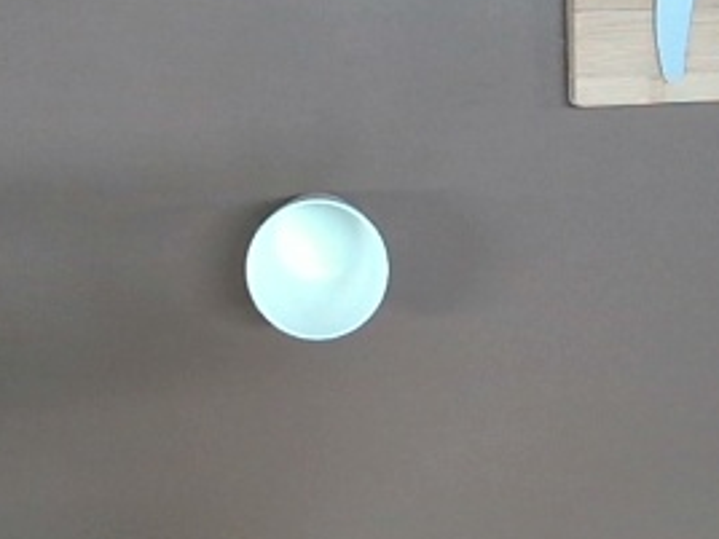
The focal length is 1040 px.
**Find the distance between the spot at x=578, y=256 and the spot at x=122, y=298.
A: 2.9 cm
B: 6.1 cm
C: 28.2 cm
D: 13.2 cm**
C

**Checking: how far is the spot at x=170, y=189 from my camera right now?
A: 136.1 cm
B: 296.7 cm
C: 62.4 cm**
C

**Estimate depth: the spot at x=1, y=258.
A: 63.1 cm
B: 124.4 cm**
A

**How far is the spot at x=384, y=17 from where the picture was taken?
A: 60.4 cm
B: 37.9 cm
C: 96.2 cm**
A

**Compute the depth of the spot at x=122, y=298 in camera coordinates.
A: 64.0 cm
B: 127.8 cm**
A

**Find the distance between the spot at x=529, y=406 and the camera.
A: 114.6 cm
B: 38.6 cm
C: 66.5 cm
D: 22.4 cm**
C

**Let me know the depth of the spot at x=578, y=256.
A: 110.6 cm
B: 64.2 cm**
B

